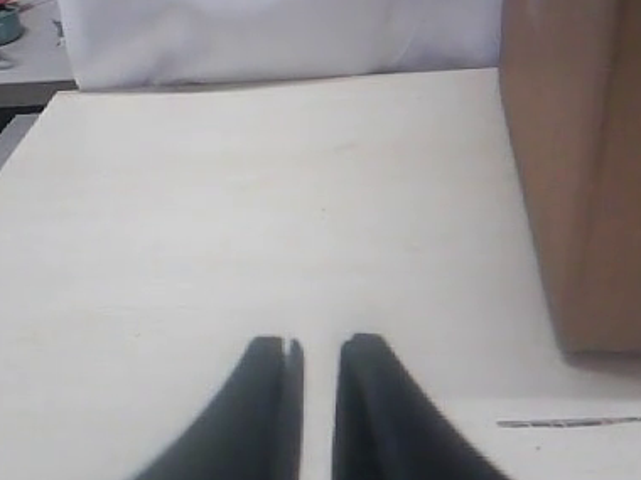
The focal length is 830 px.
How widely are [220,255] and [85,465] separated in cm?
15.4

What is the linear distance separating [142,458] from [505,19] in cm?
40.8

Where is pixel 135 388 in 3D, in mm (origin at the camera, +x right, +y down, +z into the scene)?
(-87, 69, 393)

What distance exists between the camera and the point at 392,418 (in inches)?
3.57

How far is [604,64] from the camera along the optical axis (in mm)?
302

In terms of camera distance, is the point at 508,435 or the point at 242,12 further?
the point at 242,12

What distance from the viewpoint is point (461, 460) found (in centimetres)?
8.4

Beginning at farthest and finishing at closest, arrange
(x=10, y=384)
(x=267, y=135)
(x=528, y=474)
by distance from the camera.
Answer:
(x=267, y=135)
(x=10, y=384)
(x=528, y=474)

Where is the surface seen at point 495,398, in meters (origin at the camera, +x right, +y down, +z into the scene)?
(0.076, 0.069, 0.366)

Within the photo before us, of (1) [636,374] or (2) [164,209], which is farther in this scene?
(2) [164,209]

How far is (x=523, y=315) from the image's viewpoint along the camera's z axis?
0.41m

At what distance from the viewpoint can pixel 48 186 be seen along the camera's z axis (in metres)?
0.56

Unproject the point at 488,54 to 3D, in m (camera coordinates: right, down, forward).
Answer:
(0.134, -0.149, 0.660)

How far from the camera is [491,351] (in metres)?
0.39

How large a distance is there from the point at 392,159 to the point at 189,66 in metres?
0.21

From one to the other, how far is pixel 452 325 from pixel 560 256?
6.6 cm

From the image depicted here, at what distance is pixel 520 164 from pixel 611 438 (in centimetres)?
20.8

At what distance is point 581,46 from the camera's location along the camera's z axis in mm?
329

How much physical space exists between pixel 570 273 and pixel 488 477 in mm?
296

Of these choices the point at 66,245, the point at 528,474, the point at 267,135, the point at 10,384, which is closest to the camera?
the point at 528,474

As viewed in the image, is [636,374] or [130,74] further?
[130,74]

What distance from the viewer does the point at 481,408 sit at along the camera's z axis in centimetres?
36.2

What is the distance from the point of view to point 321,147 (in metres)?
0.57
